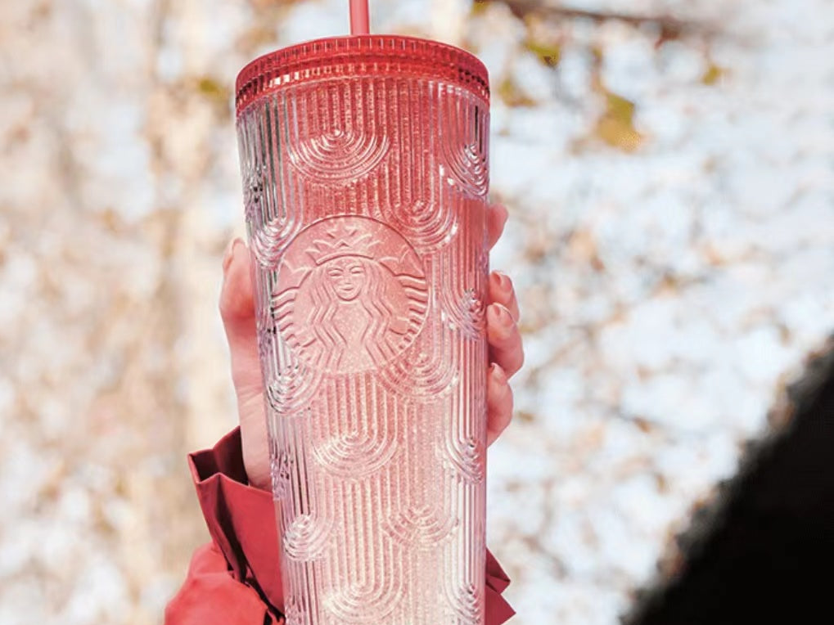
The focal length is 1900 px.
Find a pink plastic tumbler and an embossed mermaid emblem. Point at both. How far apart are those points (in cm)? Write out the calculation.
Pink plastic tumbler: pixel (375, 349), depth ≈ 67.3 cm
Embossed mermaid emblem: pixel (350, 294), depth ≈ 67.4 cm
Difference in the image plane ≈ 2.1 cm
Depth difference = 67.4 - 67.3 = 0.1 cm
Distance = √(difference in the image plane² + depth difference²) = √(2.1² + 0.1²) = 2.1 cm
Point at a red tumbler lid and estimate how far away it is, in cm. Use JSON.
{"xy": [359, 65], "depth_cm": 67.0}
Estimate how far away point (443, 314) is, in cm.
68.1
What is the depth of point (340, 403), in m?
0.67
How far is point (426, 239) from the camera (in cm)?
67.9
